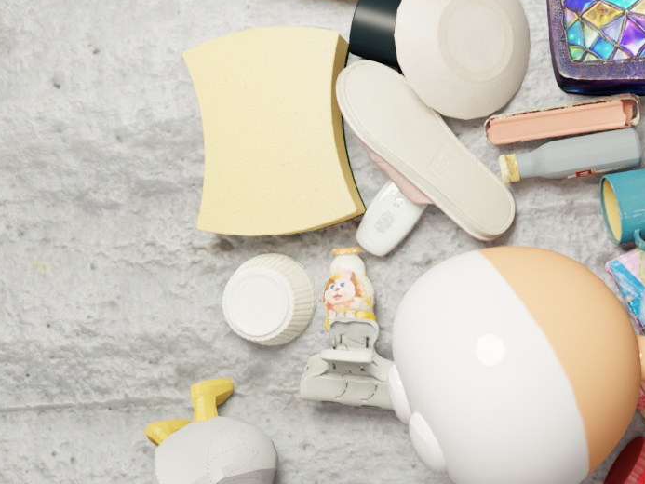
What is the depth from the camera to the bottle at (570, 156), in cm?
101.3
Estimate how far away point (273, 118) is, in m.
1.015
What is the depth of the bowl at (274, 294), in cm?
104.3
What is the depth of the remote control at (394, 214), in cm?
105.2
